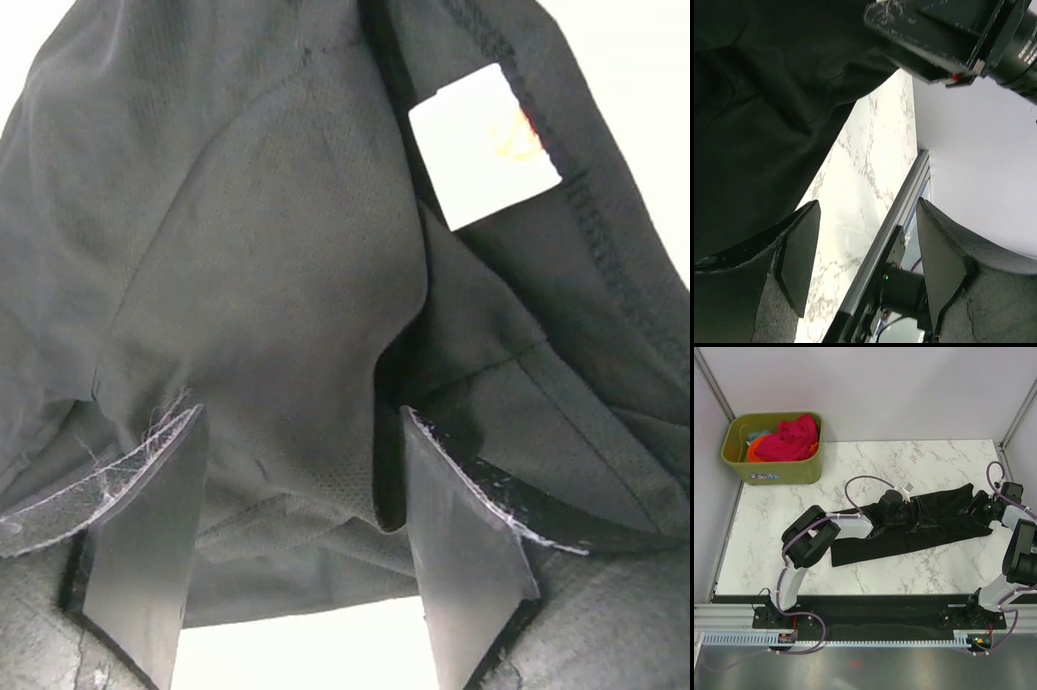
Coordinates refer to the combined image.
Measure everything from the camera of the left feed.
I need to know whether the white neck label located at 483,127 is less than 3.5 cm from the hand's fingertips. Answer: No.
